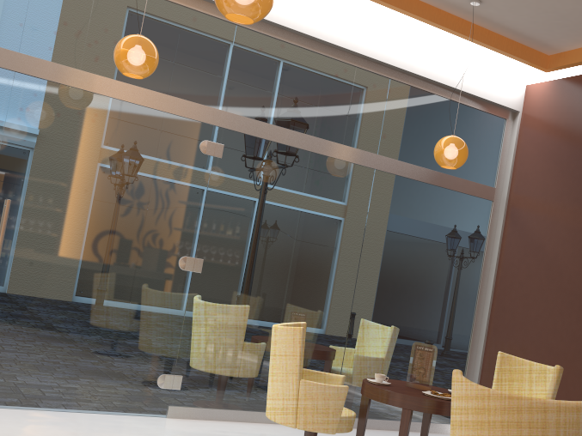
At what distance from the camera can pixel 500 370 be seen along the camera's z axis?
239 inches

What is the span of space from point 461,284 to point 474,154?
4.52 ft

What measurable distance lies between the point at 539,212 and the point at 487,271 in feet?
2.84

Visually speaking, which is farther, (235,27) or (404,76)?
(404,76)

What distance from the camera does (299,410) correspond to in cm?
498

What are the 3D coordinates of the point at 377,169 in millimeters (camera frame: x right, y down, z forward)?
(840, -468, 7343)

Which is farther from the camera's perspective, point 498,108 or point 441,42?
point 498,108

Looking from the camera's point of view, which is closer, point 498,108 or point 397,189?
point 397,189

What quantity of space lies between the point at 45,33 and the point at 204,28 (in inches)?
50.6

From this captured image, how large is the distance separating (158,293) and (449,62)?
3687 mm

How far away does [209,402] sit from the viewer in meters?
6.57

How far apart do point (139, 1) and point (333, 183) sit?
2300 mm

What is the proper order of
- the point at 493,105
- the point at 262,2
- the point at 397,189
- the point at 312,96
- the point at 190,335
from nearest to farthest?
the point at 262,2 → the point at 190,335 → the point at 312,96 → the point at 397,189 → the point at 493,105

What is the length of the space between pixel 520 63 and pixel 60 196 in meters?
4.67

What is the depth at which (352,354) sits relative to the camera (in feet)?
23.8

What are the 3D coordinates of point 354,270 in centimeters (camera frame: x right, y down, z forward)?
(61, 51, 724)

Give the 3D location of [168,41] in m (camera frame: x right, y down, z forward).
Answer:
(-1.00, -1.45, 6.40)

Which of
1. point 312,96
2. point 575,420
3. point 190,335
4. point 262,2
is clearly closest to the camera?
point 575,420

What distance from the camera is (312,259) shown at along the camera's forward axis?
277 inches

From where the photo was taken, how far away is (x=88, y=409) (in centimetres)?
611

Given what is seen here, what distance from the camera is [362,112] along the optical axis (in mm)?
7266

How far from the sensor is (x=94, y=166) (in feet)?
20.1

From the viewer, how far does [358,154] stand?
23.8ft
